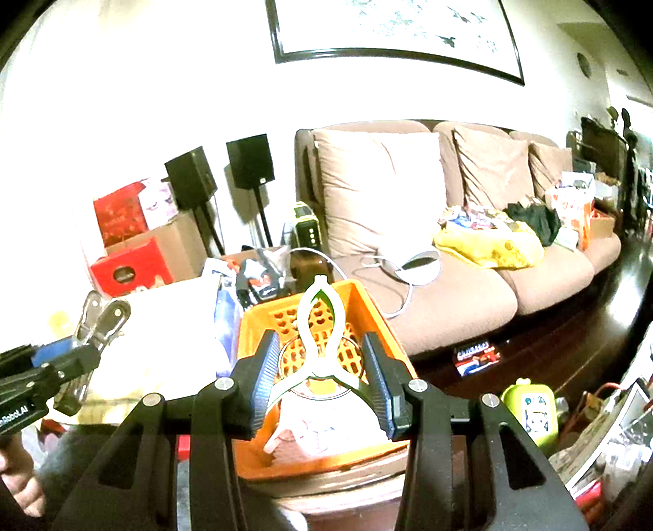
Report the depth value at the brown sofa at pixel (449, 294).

approx. 64.4 cm

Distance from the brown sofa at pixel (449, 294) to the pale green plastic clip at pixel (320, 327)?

approx. 39.5 cm

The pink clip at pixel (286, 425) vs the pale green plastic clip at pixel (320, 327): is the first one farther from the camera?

no

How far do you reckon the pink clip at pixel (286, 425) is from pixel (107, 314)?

approx. 26.3 cm

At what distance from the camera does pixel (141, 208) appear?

approx. 77.7 cm

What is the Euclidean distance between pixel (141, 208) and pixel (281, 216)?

approx. 69.4 cm

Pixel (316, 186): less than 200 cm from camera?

yes

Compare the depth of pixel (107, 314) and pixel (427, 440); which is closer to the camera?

pixel (427, 440)

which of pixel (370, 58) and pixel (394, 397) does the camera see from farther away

pixel (370, 58)

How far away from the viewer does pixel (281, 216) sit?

approx. 125.7 cm

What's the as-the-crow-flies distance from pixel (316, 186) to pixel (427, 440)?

approx. 106.1 cm

